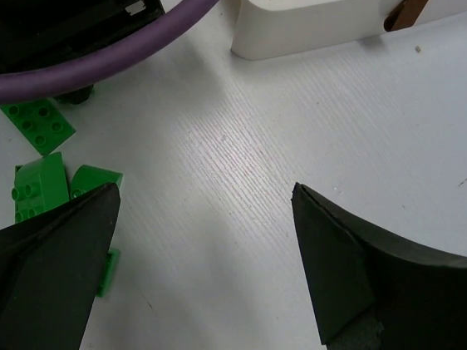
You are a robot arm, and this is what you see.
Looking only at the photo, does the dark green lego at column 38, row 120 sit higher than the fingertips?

Yes

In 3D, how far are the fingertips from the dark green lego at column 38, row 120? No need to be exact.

Roughly 176 millimeters

